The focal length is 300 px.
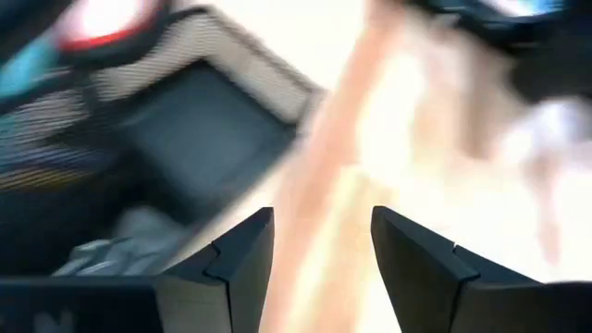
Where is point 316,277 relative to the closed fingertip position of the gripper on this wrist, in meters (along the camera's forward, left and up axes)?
(0.076, -0.001, -0.047)

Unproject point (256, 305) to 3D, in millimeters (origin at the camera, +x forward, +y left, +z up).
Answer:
(82, 11, -37)

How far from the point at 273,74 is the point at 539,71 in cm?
32.3

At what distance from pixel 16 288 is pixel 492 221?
11.36 inches

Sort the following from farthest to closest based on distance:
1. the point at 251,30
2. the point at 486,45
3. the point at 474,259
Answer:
the point at 486,45 > the point at 251,30 > the point at 474,259

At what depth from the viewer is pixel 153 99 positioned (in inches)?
8.29

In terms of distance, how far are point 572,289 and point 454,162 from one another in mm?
255

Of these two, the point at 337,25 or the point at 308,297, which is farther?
the point at 337,25

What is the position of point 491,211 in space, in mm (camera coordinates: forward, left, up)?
(251, -164, -35)

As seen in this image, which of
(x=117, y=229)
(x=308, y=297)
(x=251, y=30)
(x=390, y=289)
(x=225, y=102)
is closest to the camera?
(x=390, y=289)

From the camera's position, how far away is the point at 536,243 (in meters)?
0.25

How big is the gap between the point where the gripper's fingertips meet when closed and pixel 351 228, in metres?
0.10

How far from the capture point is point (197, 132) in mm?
208

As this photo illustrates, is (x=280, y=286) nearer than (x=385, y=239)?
No

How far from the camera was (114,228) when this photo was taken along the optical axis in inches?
6.17

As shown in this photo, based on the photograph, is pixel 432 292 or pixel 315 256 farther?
pixel 315 256

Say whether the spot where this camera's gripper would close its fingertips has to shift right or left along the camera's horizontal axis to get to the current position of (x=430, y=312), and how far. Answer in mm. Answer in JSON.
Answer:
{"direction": "right", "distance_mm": 20}

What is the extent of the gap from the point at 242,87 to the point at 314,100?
2.37 inches

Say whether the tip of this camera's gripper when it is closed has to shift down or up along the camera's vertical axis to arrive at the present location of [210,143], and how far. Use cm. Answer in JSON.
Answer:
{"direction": "up", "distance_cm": 3.7}

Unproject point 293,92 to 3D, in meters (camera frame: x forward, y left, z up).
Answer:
(0.253, 0.004, 0.065)

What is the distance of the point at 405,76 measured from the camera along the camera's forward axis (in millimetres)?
307

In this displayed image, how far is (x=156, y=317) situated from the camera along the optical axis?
0.04 m

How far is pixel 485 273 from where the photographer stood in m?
0.06

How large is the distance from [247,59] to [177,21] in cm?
7.0

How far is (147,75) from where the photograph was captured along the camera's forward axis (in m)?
0.22

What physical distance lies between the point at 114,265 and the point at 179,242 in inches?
1.28

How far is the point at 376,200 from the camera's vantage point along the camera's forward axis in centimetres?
22.5
